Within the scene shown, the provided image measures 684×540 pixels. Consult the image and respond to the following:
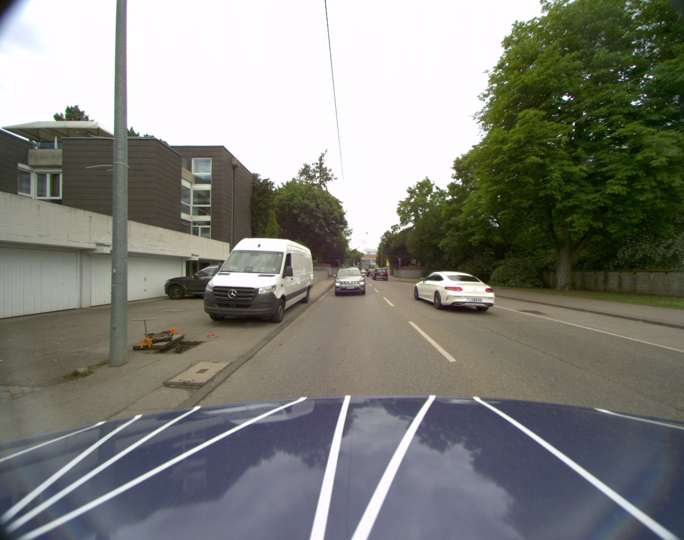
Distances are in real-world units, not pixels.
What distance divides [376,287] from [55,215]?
17781 millimetres

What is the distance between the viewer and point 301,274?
32.5ft

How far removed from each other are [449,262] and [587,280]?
1617 centimetres

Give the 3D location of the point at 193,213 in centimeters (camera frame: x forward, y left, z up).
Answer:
(1953, 1136, 434)

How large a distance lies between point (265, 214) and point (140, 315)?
1873 cm

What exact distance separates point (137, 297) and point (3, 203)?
5.74m

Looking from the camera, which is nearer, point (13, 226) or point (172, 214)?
point (13, 226)

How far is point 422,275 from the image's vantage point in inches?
1619

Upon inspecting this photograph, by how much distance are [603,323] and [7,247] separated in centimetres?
1804

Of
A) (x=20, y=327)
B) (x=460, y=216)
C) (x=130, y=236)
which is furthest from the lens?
(x=460, y=216)

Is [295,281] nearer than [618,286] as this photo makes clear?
Yes

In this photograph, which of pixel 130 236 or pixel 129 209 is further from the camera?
pixel 129 209

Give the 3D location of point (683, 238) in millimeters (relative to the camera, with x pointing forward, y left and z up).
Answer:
(11779, -16633, 1540)

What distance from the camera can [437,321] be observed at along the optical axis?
761cm

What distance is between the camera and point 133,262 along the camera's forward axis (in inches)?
457

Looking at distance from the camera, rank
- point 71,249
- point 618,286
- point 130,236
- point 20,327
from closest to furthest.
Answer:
point 20,327 < point 71,249 < point 130,236 < point 618,286

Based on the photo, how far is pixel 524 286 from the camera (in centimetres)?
1851

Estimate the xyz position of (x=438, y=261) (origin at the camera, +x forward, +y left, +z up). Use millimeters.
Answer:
(31961, -12522, 1080)

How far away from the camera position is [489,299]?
23.2 feet

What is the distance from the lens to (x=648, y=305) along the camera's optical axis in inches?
399

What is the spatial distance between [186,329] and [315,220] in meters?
29.0

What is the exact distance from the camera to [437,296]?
902 cm

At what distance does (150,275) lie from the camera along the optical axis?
493 inches
